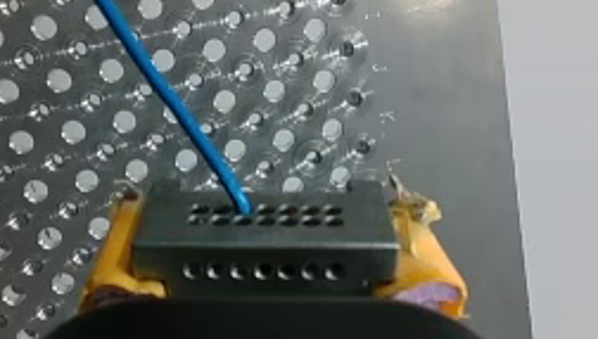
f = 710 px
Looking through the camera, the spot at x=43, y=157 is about 27.5 cm away.
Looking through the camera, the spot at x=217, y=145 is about 30.6 cm away.
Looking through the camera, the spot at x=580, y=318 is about 37.2 cm away.
